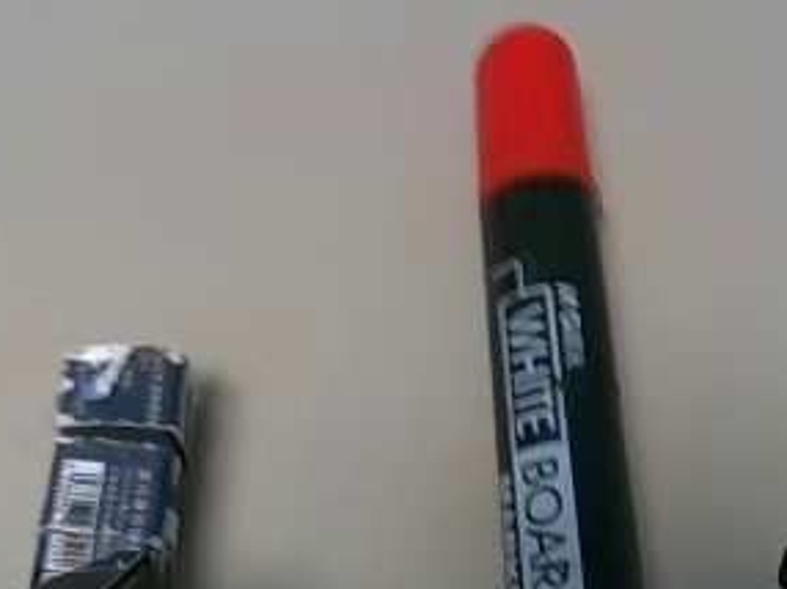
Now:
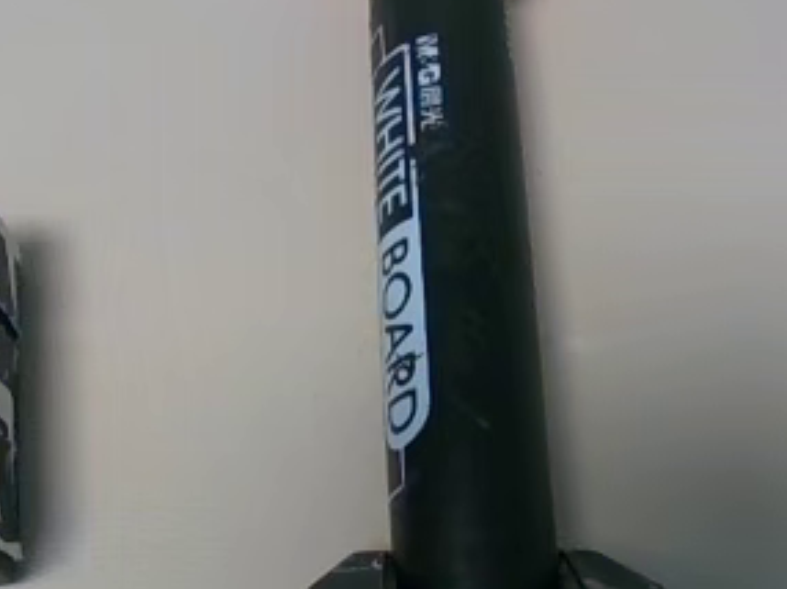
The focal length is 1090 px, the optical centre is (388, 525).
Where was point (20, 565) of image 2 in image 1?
out of view
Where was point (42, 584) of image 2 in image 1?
out of view
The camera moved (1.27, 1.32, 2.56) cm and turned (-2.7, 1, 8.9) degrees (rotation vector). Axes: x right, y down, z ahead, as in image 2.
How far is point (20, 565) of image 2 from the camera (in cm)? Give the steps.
Same point in image 1: out of view, so can't triangulate
Depth by eye ~ 13.4 cm
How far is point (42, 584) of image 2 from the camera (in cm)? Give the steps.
Same point in image 1: out of view, so can't triangulate
Depth by eye ~ 13.4 cm
